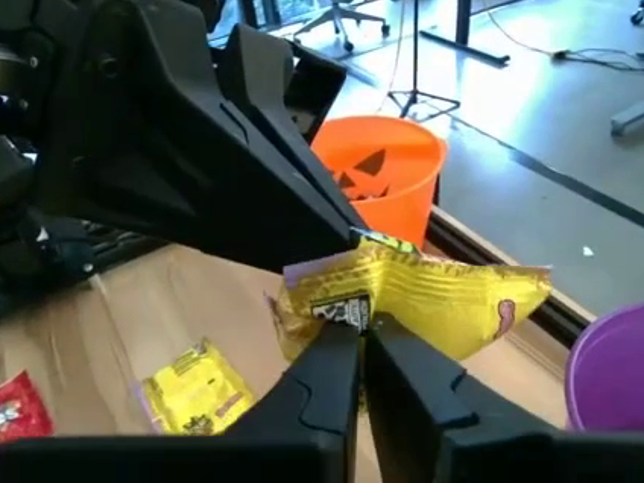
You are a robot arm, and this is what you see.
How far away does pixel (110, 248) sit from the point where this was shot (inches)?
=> 20.8 inches
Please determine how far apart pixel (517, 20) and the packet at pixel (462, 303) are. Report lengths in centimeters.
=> 379.6 centimeters
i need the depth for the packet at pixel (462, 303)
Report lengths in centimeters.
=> 11.3 centimeters
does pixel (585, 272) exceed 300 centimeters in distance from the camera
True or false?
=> False
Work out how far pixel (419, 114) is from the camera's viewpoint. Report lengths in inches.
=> 100.3 inches
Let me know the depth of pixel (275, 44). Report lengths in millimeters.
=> 151 millimeters
